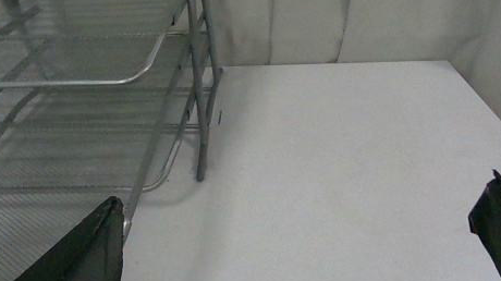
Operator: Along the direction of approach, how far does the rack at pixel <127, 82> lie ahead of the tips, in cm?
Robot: 26.0 centimetres
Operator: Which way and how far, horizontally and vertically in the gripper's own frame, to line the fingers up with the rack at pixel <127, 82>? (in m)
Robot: Left by 0.113 metres; down by 0.106 metres
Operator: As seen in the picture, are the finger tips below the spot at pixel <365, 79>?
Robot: Yes
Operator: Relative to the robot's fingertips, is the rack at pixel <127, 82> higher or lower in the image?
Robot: Higher
